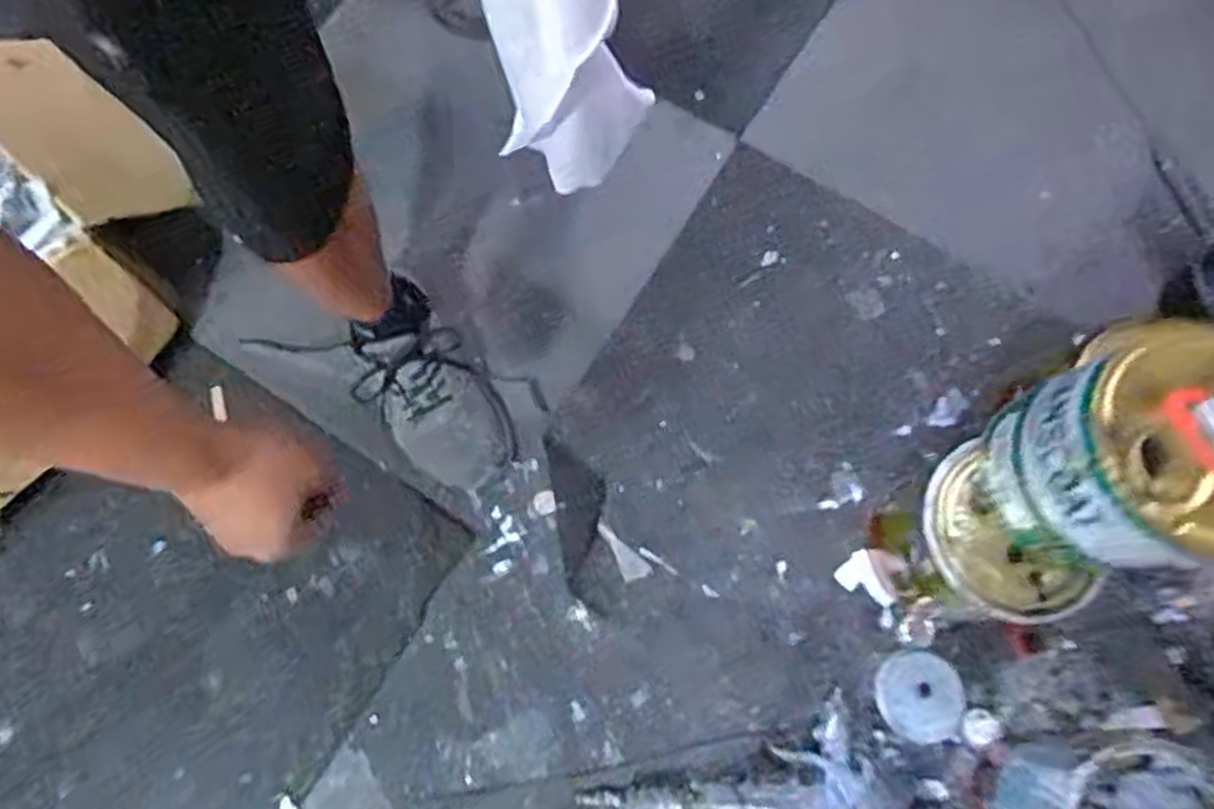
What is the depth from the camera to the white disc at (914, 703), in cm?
88.7
